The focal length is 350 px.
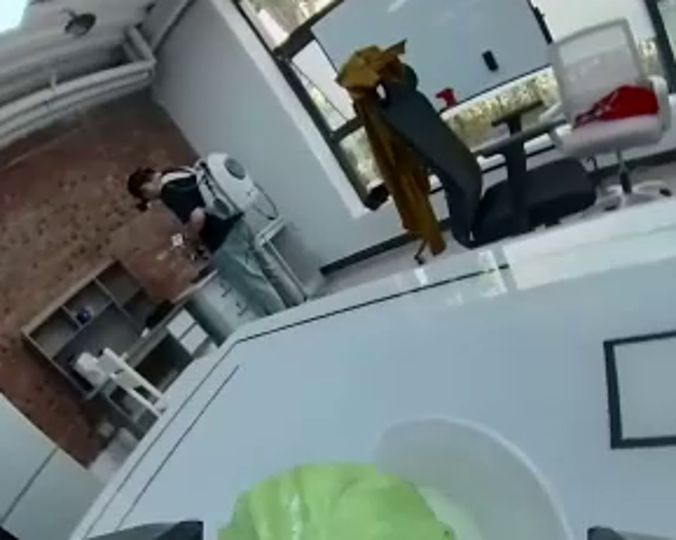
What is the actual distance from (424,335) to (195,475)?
234 millimetres

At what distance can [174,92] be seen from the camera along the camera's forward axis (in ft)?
10.461

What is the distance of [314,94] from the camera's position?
3050mm

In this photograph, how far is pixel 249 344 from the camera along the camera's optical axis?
0.475m

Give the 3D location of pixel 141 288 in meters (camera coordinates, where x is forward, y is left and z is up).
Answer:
(2.595, 1.500, -0.091)

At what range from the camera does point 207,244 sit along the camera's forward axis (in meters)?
2.396

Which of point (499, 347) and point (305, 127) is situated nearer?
point (499, 347)

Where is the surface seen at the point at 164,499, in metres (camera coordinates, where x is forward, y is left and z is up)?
(0.265, 0.166, -0.199)

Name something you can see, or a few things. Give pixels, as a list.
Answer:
- plate [539,534]

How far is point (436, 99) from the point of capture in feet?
6.682

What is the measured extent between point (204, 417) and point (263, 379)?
8.6cm

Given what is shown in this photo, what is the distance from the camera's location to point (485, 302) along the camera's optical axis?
24.4cm

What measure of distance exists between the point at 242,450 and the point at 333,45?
242.1cm

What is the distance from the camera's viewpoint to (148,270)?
110.00 inches

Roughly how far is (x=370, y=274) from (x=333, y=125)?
136.1 centimetres

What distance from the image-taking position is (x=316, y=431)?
0.756 ft

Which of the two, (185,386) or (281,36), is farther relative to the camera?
(281,36)

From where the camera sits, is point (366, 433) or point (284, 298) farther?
point (284, 298)
